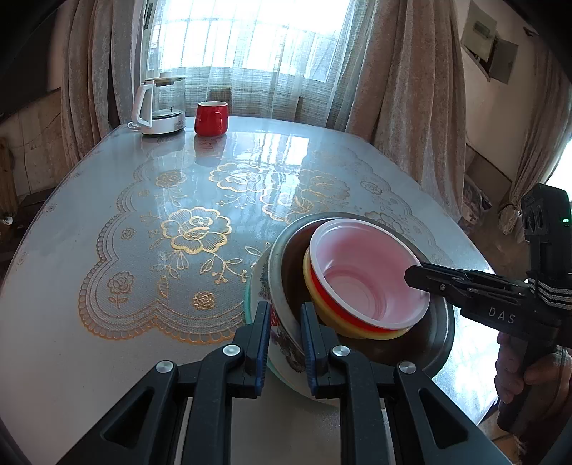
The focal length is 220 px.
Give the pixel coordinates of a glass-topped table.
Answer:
[89, 358]

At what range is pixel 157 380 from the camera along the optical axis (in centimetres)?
5.7

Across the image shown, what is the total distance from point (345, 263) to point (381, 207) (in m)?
0.249

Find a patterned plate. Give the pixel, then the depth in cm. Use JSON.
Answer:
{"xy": [282, 343], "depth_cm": 14.4}

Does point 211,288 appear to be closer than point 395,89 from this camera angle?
Yes

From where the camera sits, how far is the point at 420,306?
155 millimetres

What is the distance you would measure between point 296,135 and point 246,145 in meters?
0.218

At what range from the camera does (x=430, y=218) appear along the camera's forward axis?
0.439 metres

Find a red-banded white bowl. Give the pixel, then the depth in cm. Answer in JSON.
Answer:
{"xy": [365, 272], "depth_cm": 22.0}

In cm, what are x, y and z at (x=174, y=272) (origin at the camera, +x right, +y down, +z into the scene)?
(-11.6, 2.4, 21.2)

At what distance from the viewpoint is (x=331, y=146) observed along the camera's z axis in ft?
2.025

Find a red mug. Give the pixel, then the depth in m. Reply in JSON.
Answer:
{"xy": [211, 118], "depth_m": 0.452}

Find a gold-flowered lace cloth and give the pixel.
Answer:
[172,250]

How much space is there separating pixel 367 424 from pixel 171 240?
260mm

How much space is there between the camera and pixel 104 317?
0.503ft

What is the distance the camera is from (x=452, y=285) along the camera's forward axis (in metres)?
0.128

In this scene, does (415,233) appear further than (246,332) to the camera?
Yes

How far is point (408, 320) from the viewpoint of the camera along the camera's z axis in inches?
5.64

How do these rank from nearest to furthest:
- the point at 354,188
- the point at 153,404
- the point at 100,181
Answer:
the point at 153,404, the point at 100,181, the point at 354,188

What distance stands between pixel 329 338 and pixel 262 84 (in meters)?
1.078

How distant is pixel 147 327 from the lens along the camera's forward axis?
0.163 meters

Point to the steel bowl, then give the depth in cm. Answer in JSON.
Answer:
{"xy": [434, 343], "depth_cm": 14.3}

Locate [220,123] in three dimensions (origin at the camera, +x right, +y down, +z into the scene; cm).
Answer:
(-16.1, -31.8, 47.1)
